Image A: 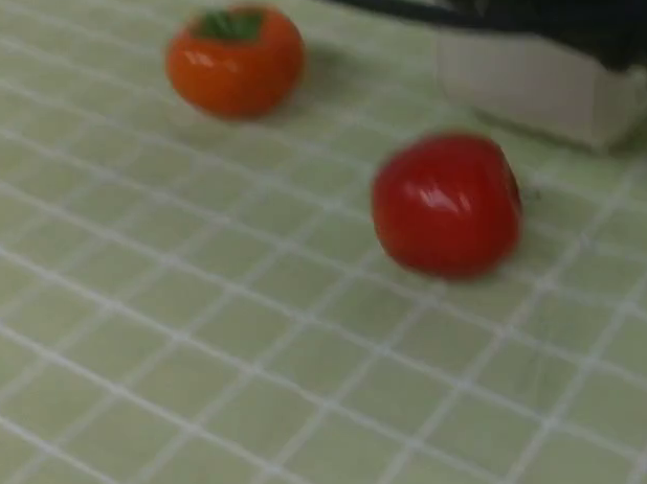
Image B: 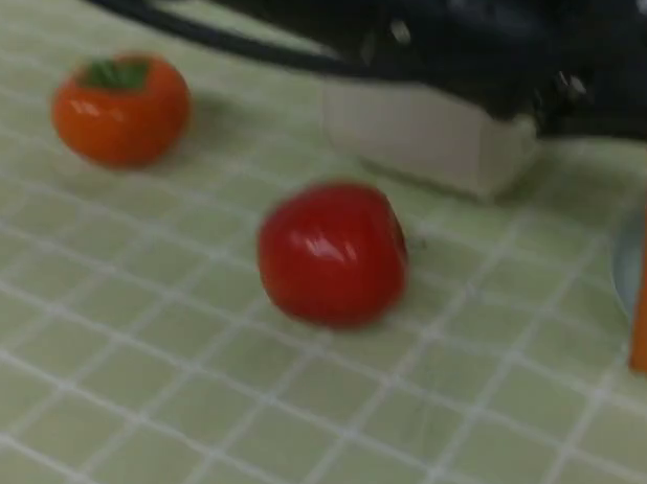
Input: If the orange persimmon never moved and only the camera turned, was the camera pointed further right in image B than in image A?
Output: yes
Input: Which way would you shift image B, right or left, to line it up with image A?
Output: right
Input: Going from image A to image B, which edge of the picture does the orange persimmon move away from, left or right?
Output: right
